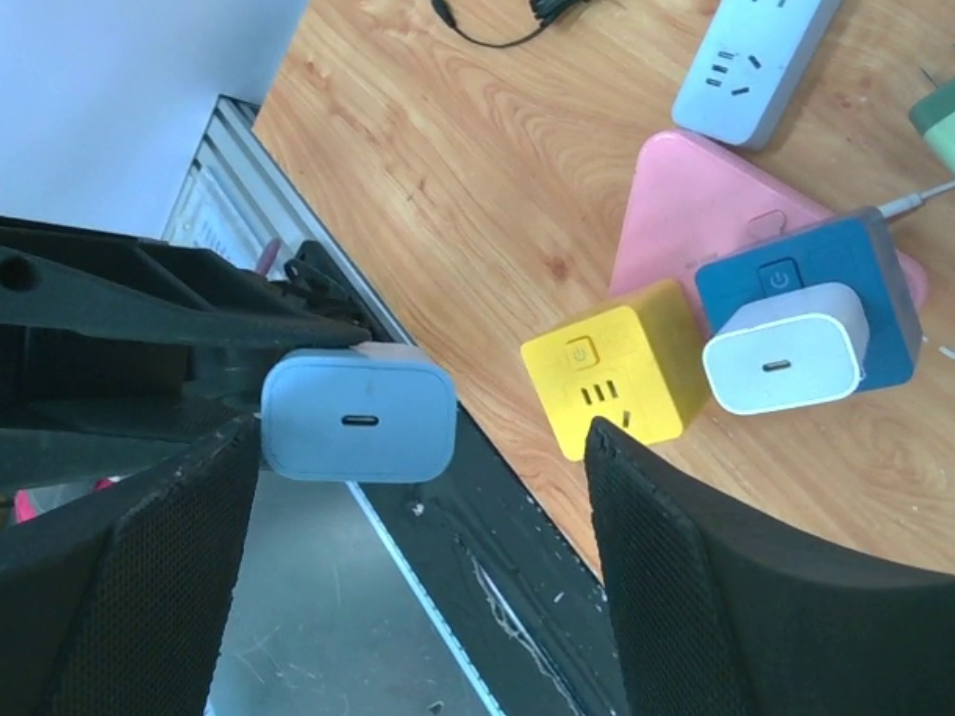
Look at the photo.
Input: Name the object, the plug at [360, 416] or the white charger at [785, 349], that is farther from the gripper's fingertips.
Output: The white charger
Input: To reach the pink socket at [690, 210] in this image, which way should the white charger at [785, 349] go vertically?
Output: Up
Input: Is the plug at [360, 416] farther from the camera or closer to it than the yellow cube at [613, 368]?
Output: Closer
Input: Tell me the move, in the camera's own directions (left/right, up/down, forward/back), that brings the plug at [360, 416] to where the blue socket cube at [852, 260] is. Roughly is fine.
Output: Right: 154 millimetres / up: 44 millimetres / forward: 71 millimetres
